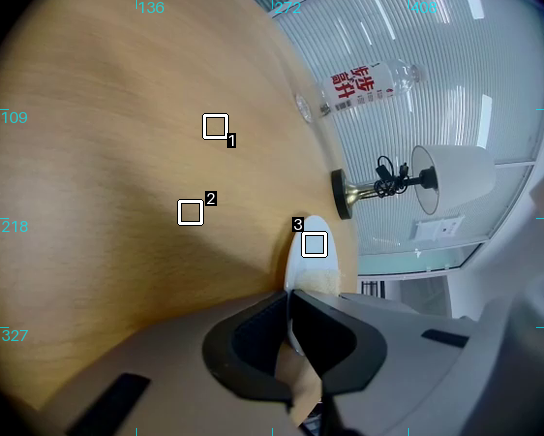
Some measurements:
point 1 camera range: 82mm
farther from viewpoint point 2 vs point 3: Point 3
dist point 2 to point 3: 124mm
